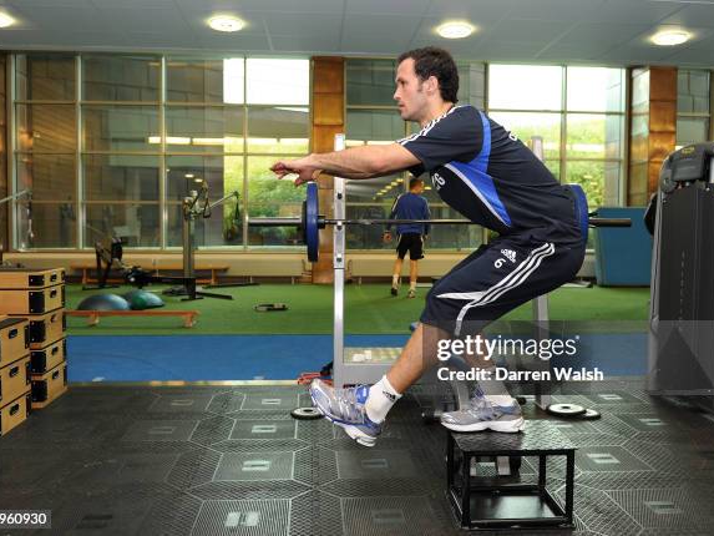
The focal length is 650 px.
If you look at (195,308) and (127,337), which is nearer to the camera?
(127,337)

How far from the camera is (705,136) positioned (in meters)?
11.5

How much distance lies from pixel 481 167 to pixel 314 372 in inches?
95.8

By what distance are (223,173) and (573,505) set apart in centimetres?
1019

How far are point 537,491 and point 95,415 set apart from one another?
6.73ft

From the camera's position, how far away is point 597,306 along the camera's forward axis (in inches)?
304

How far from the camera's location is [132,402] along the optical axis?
334 cm

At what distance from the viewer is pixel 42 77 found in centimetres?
1124

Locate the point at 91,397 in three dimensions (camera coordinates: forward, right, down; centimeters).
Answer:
(343, -139, 68)

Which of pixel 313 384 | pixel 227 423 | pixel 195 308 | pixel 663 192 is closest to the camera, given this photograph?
pixel 313 384

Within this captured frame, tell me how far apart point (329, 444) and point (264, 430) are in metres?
0.34

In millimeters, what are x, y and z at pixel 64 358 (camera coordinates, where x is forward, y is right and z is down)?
(3532, -1584, 489)

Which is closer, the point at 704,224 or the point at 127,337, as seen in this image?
the point at 704,224

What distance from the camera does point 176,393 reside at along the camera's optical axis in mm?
3515

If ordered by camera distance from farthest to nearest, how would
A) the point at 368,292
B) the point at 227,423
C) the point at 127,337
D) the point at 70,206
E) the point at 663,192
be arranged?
1. the point at 70,206
2. the point at 368,292
3. the point at 127,337
4. the point at 663,192
5. the point at 227,423

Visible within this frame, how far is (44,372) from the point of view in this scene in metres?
3.23

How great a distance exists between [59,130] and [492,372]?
10.9 metres

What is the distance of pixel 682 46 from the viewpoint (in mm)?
9296

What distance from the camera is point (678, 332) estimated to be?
11.4 ft

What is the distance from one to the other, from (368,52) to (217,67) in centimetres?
306

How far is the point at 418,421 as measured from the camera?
120 inches

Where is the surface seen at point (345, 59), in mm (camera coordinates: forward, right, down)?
(10773, -185, -3436)

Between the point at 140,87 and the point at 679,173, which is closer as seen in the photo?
the point at 679,173
